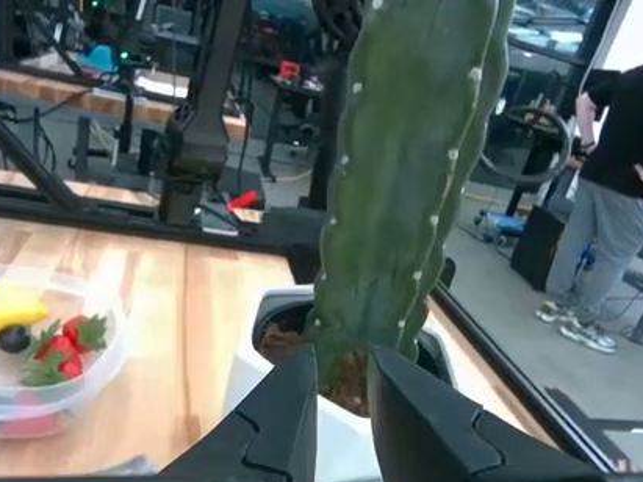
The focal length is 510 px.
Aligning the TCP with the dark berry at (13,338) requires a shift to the left.
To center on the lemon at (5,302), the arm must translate left.
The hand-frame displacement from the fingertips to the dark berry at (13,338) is 24.3cm left, 13.0cm down and 26.2cm forward.
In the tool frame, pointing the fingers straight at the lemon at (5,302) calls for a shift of 26.0cm left and 11.1cm down.
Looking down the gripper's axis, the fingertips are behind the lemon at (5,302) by 28.9cm.
